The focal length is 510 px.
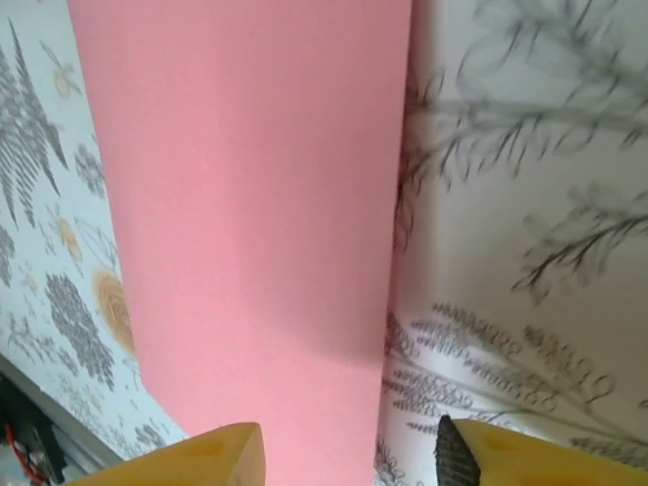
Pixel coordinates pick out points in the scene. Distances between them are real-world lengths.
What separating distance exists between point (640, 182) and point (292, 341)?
0.089m

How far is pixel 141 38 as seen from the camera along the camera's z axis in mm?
126

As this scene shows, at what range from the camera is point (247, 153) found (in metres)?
0.116

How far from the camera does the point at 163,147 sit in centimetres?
13.7

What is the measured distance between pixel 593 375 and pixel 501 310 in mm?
18

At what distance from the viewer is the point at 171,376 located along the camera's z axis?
190 mm

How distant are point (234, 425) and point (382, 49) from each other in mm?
69

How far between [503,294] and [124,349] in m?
0.179

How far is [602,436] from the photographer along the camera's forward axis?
85 mm

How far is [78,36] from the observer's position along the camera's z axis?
0.146 meters

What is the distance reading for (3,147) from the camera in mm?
221

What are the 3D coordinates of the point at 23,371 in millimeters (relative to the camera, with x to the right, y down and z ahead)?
(-215, 92, 367)

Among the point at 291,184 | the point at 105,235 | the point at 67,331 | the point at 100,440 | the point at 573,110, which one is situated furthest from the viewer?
the point at 100,440

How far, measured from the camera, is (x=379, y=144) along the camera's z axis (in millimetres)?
92

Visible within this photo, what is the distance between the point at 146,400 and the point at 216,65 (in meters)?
0.166

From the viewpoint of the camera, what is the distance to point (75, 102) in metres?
0.163

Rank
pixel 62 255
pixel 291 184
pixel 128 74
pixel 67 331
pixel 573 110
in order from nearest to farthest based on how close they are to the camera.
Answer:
pixel 573 110, pixel 291 184, pixel 128 74, pixel 62 255, pixel 67 331

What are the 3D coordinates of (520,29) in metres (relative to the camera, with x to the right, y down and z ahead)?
(0.028, -0.030, 0.070)

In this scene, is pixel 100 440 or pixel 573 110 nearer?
pixel 573 110

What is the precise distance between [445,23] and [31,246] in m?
0.234

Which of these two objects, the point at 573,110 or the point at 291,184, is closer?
the point at 573,110

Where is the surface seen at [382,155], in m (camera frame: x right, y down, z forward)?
(0.011, -0.016, 0.093)

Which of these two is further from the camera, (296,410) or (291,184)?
(296,410)
